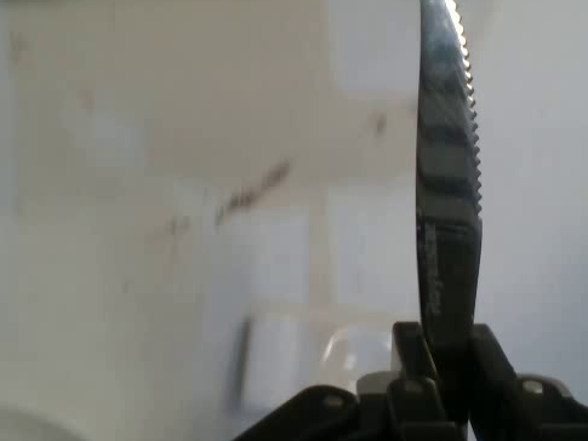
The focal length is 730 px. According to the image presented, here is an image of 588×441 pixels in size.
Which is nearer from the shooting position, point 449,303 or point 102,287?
point 449,303

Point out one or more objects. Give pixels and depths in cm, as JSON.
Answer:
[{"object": "knife blade", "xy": [449, 196], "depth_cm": 16.7}]

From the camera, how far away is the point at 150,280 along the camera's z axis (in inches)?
13.20

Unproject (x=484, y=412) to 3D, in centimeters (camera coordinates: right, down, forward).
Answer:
(3.9, 4.0, 15.0)

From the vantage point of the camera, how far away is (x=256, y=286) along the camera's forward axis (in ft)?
1.117

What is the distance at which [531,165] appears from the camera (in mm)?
375

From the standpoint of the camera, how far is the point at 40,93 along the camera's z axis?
35.2 centimetres

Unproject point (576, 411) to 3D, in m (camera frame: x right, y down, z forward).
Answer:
(0.050, 0.034, 0.129)

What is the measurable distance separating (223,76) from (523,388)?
26.1 centimetres

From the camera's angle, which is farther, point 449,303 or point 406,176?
point 406,176

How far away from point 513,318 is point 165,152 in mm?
186

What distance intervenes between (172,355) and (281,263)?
0.065 m

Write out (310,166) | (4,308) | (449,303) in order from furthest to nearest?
(310,166)
(4,308)
(449,303)

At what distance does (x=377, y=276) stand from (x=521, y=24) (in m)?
0.160

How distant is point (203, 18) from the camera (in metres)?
0.371

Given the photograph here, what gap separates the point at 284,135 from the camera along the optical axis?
36.1 cm

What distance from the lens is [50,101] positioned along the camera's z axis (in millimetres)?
351

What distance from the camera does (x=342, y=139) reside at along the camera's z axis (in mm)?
364
